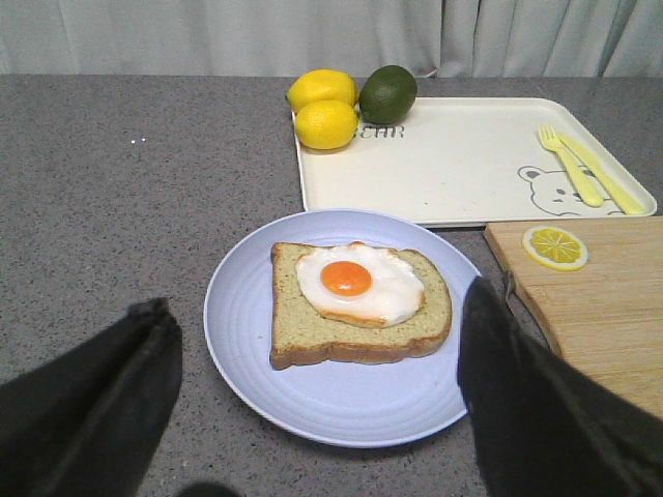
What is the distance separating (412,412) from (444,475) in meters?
0.042

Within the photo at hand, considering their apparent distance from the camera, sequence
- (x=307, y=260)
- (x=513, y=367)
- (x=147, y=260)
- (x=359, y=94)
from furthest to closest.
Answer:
(x=359, y=94), (x=147, y=260), (x=307, y=260), (x=513, y=367)

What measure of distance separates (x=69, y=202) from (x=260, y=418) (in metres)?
0.307

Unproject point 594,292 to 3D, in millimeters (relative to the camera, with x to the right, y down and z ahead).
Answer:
(221, 57, 432)

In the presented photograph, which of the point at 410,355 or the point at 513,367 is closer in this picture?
the point at 513,367

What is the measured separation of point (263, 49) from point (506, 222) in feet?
1.420

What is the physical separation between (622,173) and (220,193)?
455mm

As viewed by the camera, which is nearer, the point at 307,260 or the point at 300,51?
the point at 307,260

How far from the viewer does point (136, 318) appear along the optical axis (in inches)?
3.67

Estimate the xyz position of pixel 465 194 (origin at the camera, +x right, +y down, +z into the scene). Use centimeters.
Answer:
(14.5, -3.4, 55.3)

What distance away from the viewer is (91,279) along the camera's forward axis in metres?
0.432

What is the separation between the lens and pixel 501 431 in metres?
0.093

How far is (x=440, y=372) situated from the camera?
1.236ft

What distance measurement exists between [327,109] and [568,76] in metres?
0.476

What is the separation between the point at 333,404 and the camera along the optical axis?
1.155ft

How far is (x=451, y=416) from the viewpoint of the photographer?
12.85 inches

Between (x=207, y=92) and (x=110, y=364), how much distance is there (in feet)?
2.198

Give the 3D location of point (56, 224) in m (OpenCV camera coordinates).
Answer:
(-0.260, -0.001, 0.482)

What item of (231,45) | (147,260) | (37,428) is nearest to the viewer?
(37,428)

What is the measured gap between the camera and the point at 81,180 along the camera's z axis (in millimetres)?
534

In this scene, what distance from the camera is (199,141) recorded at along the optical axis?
0.608 m

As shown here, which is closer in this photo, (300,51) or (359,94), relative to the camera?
(359,94)

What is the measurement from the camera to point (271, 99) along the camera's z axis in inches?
27.53
